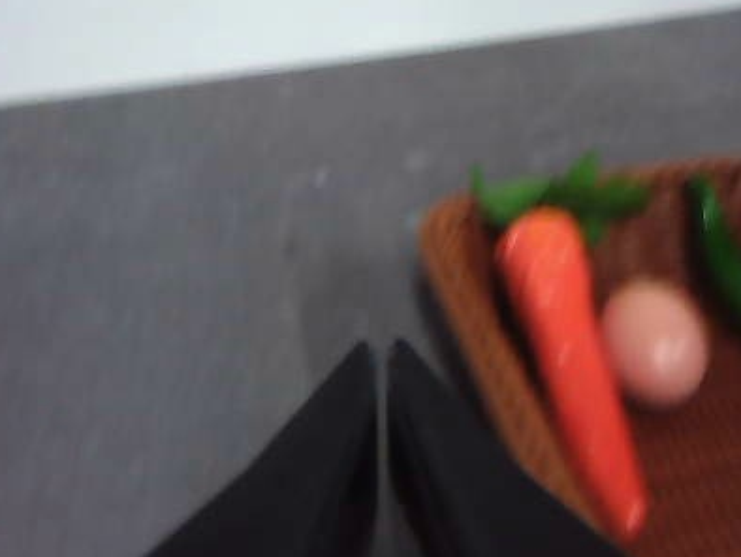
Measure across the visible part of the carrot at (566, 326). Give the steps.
True size ≈ 13.7 cm
Opposite edges: (526, 214), (639, 527)
Size in pixels = √((639 − 526)² + (527 − 214)²) = 333 px
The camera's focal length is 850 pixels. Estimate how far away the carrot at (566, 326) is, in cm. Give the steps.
Depth = focal length × true size ÷ size in pixels = 850 × 13.7 ÷ 333 = 35.0 cm
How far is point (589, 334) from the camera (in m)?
0.35
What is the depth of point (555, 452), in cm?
28.5
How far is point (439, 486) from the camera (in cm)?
8.2
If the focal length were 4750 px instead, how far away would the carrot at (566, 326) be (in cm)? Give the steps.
Depth = focal length × true size ÷ size in pixels = 4750 × 13.7 ÷ 333 = 195.4 cm
